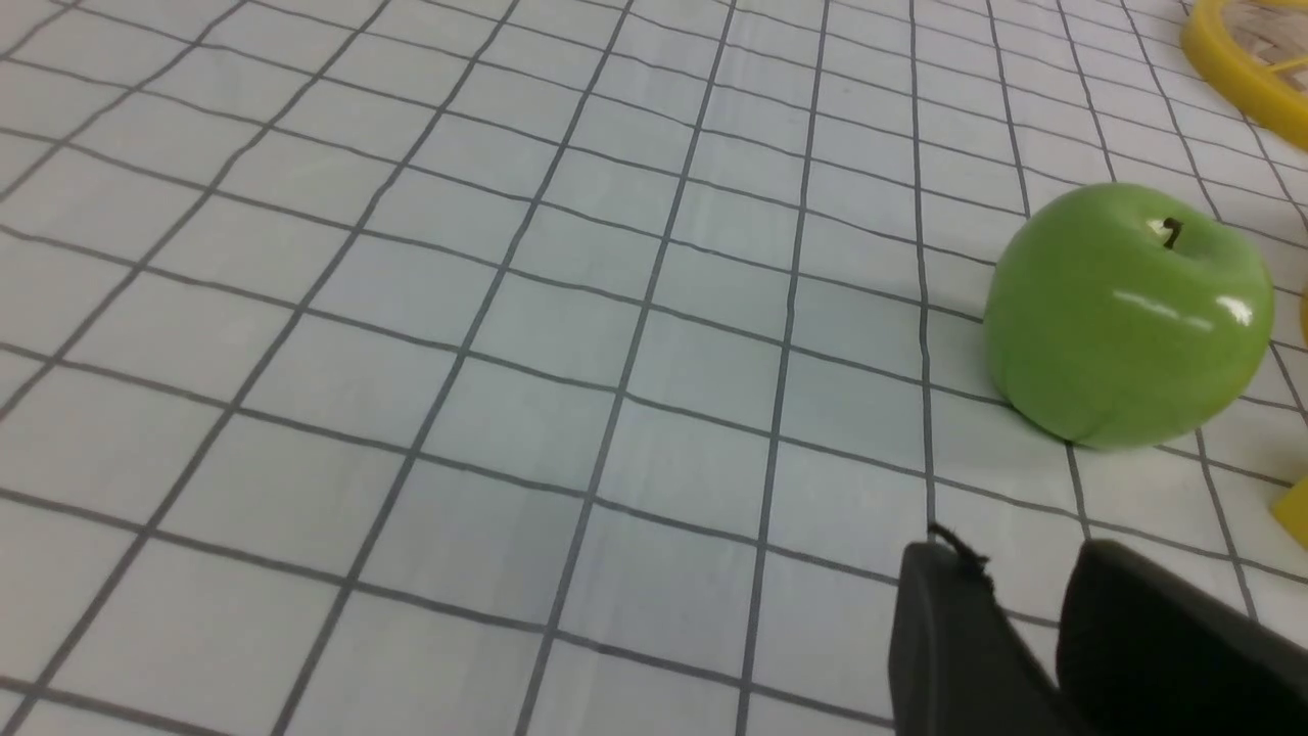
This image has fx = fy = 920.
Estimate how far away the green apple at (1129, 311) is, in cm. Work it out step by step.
Actual size ≈ 7.9 cm
Edge pixels: (1060, 438), (1189, 205)
Size in pixels = sqrt((1189 - 1060)^2 + (438 - 205)^2) = 266 px
Distance = focal length * actual size / size in pixels = 920 * 7.9 / 266 = 27.3 cm
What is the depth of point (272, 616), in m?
0.204
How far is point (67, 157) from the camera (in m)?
0.289
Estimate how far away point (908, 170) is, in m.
0.392
